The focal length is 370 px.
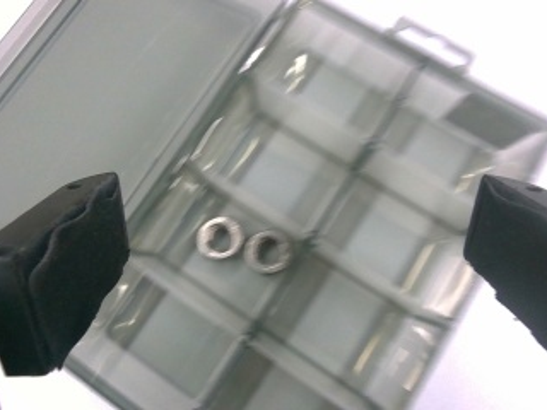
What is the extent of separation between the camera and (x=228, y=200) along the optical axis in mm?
195

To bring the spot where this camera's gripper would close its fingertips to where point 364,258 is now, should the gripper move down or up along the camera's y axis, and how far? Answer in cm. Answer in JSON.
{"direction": "down", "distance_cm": 2.1}

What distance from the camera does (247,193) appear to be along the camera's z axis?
0.640 ft

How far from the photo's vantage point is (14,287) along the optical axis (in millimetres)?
58

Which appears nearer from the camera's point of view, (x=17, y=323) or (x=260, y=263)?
(x=17, y=323)

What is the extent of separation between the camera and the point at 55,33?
0.214m

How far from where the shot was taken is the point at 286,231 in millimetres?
190

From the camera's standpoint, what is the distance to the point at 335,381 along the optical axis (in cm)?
17.7

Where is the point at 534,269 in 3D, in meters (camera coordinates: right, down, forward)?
(0.052, 0.013, 0.074)

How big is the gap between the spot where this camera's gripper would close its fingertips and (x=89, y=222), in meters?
0.060

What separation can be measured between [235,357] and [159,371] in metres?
0.037

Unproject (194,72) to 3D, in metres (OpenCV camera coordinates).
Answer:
(-0.045, -0.075, 0.208)

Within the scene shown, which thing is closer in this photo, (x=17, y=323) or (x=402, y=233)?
(x=17, y=323)

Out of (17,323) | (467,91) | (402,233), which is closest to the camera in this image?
(17,323)

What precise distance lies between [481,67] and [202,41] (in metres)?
0.158

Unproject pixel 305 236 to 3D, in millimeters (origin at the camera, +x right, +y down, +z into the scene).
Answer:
(16, 16, 190)

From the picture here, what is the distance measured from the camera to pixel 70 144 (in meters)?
0.200

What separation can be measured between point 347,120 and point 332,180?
35mm

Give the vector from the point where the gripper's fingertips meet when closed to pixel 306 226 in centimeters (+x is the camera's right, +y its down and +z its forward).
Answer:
(0.8, 0.5, 7.9)

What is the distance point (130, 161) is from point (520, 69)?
0.222 meters

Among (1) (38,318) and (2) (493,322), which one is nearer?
(1) (38,318)

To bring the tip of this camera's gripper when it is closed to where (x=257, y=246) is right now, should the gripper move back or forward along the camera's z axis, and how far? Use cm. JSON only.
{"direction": "forward", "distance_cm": 7.0}

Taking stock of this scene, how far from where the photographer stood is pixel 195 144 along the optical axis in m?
0.200

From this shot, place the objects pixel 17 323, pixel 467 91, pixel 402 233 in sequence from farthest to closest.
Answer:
pixel 402 233, pixel 467 91, pixel 17 323

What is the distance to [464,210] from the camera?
0.173m

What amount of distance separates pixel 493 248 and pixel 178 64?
186 millimetres

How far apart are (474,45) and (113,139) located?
209 millimetres
